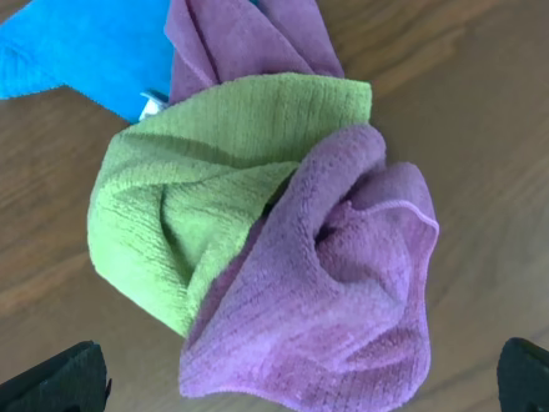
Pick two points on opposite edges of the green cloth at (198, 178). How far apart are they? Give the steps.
Actual span ≈ 18.5 cm
Opposite edges: (110, 282), (288, 73)
Apparent span = √((288 - 110)² + (282 - 73)²) = 275 px
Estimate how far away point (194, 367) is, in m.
0.244
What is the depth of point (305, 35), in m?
0.294
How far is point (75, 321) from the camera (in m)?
0.298
